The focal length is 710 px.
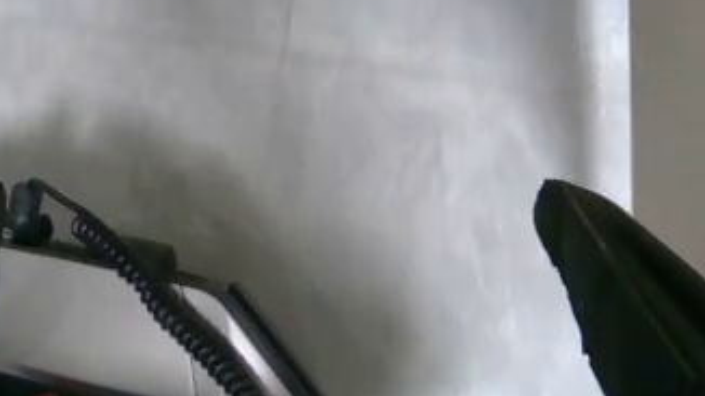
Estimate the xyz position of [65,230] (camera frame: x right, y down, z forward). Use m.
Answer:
(-0.230, 0.026, 0.540)

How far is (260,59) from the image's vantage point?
741 millimetres

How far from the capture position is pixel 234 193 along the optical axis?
73.7 cm

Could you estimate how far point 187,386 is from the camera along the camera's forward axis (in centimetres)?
48.8

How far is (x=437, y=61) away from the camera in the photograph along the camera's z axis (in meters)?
0.735

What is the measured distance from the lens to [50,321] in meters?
0.491

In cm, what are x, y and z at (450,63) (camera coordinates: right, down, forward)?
(9.3, -13.3, 73.5)

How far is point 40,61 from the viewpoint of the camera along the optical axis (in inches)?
29.42

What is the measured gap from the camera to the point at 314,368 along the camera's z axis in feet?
2.404

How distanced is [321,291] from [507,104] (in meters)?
0.259

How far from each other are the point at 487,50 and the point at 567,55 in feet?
0.242

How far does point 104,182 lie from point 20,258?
0.843 ft

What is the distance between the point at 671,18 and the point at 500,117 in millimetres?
222

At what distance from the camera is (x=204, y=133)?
2.427 feet

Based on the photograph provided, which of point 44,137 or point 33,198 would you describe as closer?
point 33,198

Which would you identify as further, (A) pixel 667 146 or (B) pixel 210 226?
(B) pixel 210 226

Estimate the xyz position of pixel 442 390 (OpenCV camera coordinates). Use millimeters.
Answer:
(86, 192, 731)

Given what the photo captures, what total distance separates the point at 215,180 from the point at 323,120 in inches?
5.07

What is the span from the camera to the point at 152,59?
2.441 ft

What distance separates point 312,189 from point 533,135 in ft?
0.719

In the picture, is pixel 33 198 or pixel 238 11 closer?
pixel 33 198
